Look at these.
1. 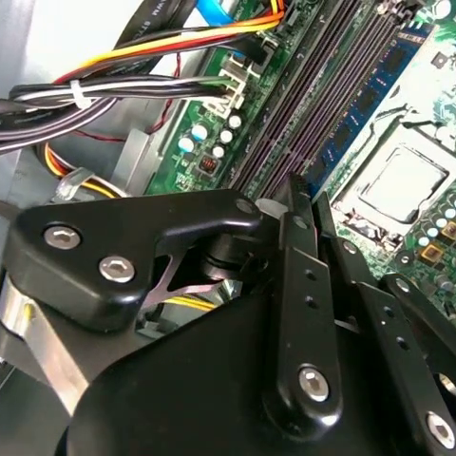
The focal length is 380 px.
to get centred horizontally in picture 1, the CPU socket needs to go left.
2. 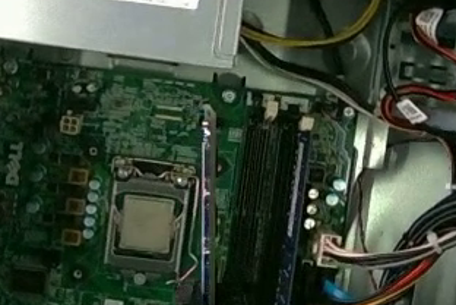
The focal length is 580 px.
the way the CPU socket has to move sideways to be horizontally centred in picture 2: right.
